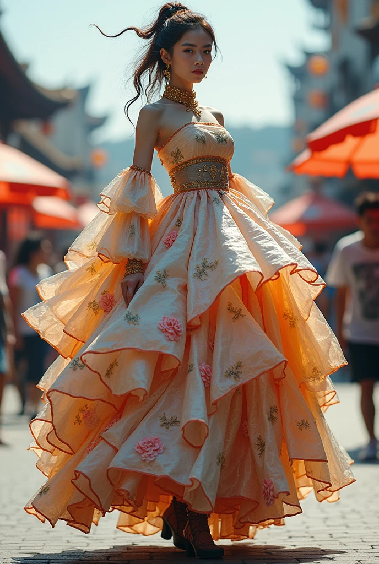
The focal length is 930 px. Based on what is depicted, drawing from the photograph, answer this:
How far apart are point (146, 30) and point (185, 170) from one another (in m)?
0.79

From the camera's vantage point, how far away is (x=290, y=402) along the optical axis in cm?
373

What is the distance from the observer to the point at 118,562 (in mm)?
3619

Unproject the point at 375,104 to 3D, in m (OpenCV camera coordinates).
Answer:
(1.25, -1.20, 6.23)

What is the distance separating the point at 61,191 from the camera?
30.9 feet

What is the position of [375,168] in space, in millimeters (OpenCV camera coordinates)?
(1475, -895, 7320)

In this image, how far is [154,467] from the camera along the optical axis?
11.2 ft

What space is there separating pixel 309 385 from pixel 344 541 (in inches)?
28.9

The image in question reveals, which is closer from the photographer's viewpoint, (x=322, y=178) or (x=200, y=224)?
(x=200, y=224)

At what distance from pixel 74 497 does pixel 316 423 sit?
1.02 m

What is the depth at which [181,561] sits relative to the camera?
360 cm

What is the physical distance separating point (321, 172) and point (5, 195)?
4.13 m

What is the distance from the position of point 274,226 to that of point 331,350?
0.60m

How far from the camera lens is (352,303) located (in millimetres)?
7031

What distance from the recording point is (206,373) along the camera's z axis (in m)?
3.59

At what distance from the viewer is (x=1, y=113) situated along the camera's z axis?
18.8m

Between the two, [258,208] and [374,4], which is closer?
[258,208]

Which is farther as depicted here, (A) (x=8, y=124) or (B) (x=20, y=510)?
(A) (x=8, y=124)

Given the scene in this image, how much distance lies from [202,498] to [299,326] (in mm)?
855

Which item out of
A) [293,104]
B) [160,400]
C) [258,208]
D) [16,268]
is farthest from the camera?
[293,104]

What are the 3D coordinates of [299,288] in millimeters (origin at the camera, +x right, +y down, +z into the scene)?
(473, 27, 3980)

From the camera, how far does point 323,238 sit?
98.3 feet

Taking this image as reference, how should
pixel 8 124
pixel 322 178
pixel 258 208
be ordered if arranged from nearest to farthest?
1. pixel 258 208
2. pixel 8 124
3. pixel 322 178
